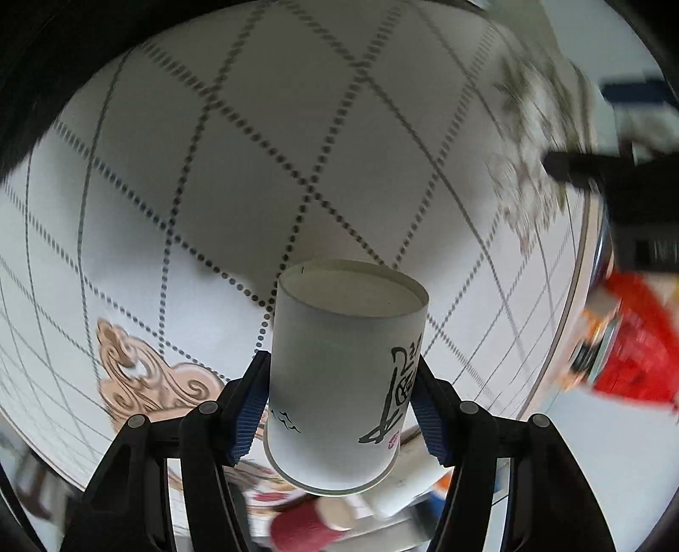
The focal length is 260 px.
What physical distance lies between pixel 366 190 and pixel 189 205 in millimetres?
81

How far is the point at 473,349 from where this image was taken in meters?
0.199

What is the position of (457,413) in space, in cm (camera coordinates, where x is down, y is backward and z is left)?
(4.1, -7.1, -3.9)

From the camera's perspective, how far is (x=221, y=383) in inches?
5.82

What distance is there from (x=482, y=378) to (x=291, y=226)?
0.792ft

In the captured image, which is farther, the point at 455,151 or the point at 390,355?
the point at 455,151

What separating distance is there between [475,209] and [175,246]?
0.533 feet

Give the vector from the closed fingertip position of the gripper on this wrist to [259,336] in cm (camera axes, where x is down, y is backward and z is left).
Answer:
(-1.0, -0.9, 4.4)

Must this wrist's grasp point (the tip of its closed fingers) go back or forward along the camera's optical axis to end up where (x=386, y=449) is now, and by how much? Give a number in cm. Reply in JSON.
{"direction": "back", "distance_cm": 3.8}

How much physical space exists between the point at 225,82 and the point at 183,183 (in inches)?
1.88

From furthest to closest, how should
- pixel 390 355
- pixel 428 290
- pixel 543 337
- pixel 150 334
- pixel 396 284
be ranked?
pixel 543 337 > pixel 428 290 > pixel 150 334 > pixel 396 284 > pixel 390 355

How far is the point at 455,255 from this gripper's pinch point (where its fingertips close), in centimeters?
9.2

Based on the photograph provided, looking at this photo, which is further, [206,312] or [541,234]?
[541,234]

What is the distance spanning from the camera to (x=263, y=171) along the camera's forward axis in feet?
0.329

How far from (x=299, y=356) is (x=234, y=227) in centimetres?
6.6

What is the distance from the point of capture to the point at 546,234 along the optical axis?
0.163m

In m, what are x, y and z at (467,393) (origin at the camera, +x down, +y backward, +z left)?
(0.111, -0.236, -0.137)

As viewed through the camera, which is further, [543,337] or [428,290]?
[543,337]

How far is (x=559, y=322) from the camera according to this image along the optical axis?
241 millimetres

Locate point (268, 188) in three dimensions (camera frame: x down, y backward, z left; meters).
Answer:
(-0.043, -0.104, 0.029)

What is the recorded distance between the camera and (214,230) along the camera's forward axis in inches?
4.19

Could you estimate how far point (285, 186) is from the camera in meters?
0.106

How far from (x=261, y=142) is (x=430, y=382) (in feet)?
0.379

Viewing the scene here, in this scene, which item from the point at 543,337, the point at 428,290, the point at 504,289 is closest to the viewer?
the point at 428,290

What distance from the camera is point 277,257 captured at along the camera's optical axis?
0.121 metres

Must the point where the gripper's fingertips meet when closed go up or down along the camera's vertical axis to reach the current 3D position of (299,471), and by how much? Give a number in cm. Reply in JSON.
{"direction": "down", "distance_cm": 4.0}

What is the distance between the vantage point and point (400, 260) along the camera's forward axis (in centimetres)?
13.8
